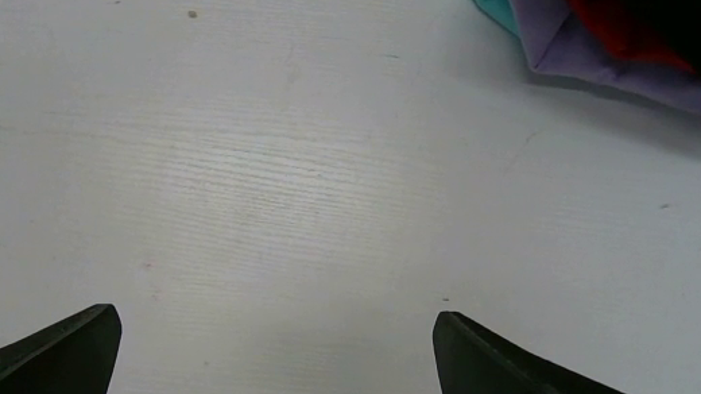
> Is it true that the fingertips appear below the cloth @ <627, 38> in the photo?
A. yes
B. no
A
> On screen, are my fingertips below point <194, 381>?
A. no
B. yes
A
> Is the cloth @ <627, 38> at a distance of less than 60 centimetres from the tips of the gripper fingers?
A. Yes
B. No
A
